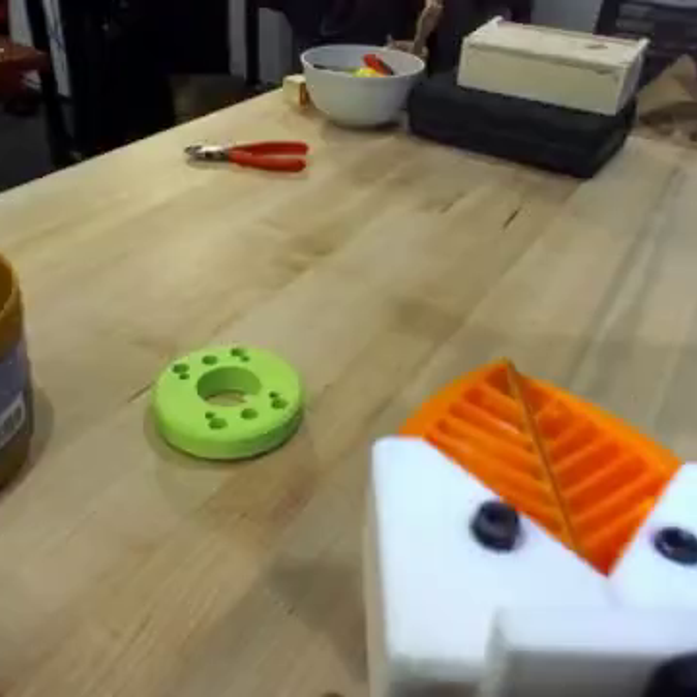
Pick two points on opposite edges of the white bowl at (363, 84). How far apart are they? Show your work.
Real span ≈ 12.6 cm
Edge pixels: (306, 86), (413, 86)
Span in pixels = 413 - 306 = 107 px
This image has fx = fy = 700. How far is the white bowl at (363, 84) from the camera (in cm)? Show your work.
Depth = focal length × real span / span in pixels = 700 × 12.6 / 107 = 82.4 cm
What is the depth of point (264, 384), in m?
0.423
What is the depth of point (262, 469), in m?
0.393
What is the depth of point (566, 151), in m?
0.761
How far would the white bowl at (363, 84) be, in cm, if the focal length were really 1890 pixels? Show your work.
Depth = focal length × real span / span in pixels = 1890 × 12.6 / 107 = 222.6 cm
